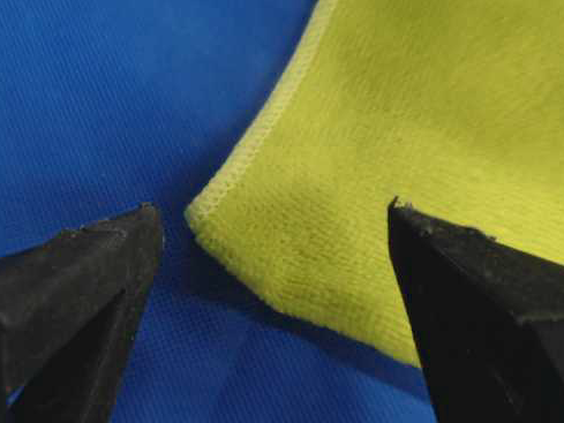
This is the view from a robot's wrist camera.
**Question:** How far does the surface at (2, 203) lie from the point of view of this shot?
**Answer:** 7.9 inches.

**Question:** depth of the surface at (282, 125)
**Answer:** 8.2 inches.

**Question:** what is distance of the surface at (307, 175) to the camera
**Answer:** 8.1 inches.

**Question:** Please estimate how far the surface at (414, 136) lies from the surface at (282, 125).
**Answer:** 1.5 inches.

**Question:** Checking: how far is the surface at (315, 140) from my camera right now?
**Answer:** 8.2 inches.

